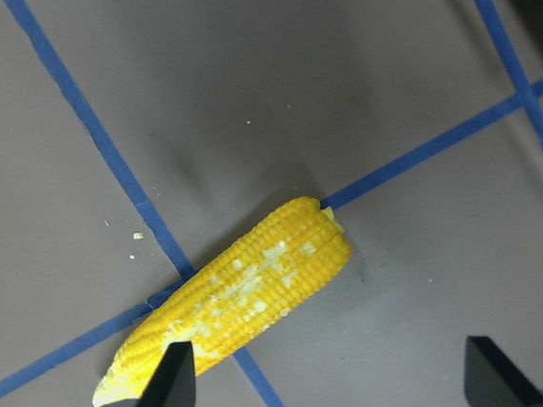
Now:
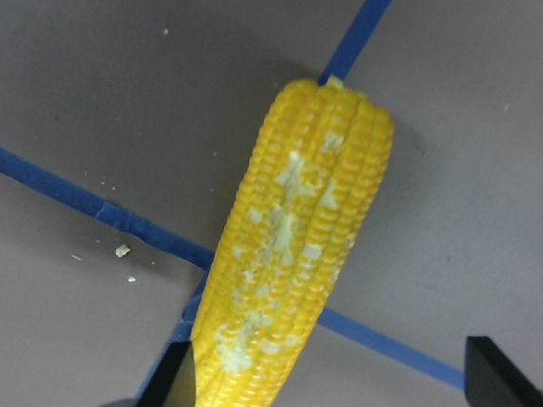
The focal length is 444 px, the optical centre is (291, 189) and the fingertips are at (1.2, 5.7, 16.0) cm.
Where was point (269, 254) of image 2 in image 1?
[233, 293]
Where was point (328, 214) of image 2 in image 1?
[281, 289]
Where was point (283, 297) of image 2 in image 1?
[226, 324]
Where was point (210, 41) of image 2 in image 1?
[270, 142]
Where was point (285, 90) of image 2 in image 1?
[298, 200]
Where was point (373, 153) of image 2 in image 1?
[327, 268]
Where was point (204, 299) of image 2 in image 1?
[174, 297]
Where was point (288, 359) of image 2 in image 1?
[204, 365]
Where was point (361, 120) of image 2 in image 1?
[331, 245]
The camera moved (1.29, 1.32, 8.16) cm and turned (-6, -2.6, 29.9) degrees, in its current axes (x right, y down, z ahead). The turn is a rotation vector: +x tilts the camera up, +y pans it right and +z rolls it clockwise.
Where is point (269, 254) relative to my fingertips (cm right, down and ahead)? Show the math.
Same point in image 1: (233, 293)
Lens distortion: small
Without the rotation = (233, 293) rotated by (6, 2.6, -29.9) degrees = (300, 256)
Disparity in x = 300 - 269 = 31 px
Pixels from centre = 300 - 291 = 9 px
Depth = (focal length * move right - pixels from centre * move ahead) / disparity = (444 * 1.29 - 9 * 8.16) / 31 = (572.76 - 73.44) / 31 = 499.32 / 31 = 16.1 cm
Right of the camera = (x - centre x) * depth / focal length = (269 - 291) * 16.1 / 444 = -0.8 cm
Down from the camera = (y - centre y) * depth / focal length = (254 - 189) * 16.1 / 444 = 2.4 cm
Offset = (right, down, depth) - fingertips = (-0.8, 2.4, 16.1) - (1.2, 5.7, 16.0) = (-2.0, -3.3, 0.1) cm
If I closed now, would that point be between the fingertips? no
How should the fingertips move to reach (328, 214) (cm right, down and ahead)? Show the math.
Same point in image 1: (281, 289)
Lens distortion: small
Without the rotation = (281, 289) rotated by (6, 2.6, -29.9) degrees = (339, 230)
Disparity in y = 230 - 214 = 16 px
Pixels from centre = 230 - 189 = 41 px
Depth = (focal length * move down - pixels from centre * move ahead) / disparity = (444 * 1.32 - 41 * 8.16) / 16 = (586.08 - 334.56) / 16 = 251.52 / 16 = 15.7 cm
Right of the camera = (x - centre x) * depth / focal length = (328 - 291) * 15.7 / 444 = 1.3 cm
Down from the camera = (y - centre y) * depth / focal length = (214 - 189) * 15.7 / 444 = 0.9 cm
Offset = (right, down, depth) - fingertips = (1.3, 0.9, 15.7) - (1.2, 5.7, 16.0) = (0.1, -4.8, -0.3) cm
If I closed now, would that point be between the fingertips? no
